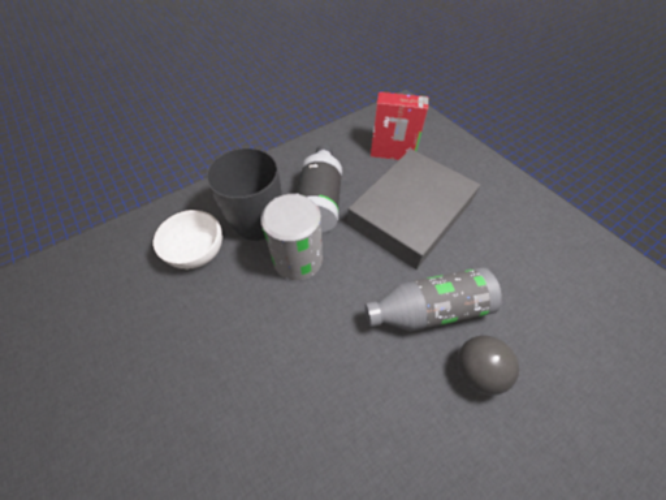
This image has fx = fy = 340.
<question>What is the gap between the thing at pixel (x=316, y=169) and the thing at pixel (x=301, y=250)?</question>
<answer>0.7 in</answer>
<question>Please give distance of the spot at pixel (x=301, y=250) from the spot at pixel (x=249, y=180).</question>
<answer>7.0 in</answer>
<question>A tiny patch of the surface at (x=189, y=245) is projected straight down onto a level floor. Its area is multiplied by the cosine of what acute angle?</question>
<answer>0°</answer>
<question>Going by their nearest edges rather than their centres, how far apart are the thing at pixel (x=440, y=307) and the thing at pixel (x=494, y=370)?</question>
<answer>1.0 in</answer>
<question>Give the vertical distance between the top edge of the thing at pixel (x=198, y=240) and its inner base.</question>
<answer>1.4 in</answer>
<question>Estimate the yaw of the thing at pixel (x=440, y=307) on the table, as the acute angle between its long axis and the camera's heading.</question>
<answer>78°</answer>
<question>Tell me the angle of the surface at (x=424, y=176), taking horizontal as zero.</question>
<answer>0°</answer>
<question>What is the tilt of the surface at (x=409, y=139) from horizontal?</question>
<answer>90°</answer>
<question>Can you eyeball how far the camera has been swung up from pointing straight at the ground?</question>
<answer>33°</answer>
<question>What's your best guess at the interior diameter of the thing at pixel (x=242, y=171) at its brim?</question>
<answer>3.7 in</answer>
